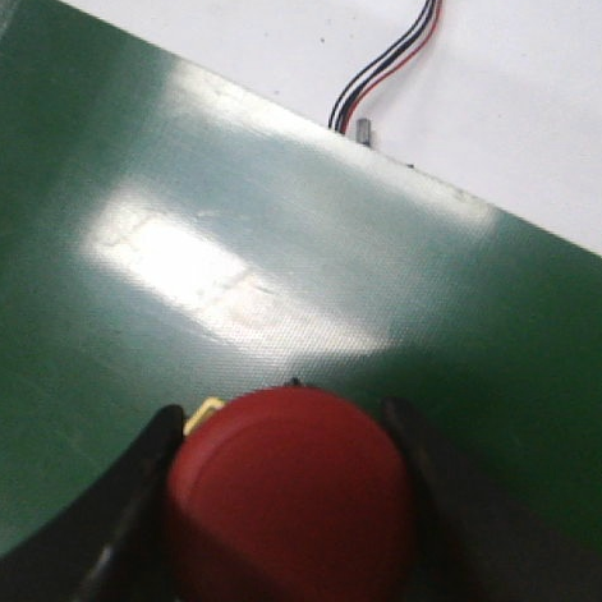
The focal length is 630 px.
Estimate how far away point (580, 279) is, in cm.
16.3
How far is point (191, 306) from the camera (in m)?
0.176
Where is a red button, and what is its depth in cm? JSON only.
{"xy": [290, 505], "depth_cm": 8.3}
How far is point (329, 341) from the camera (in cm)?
16.9
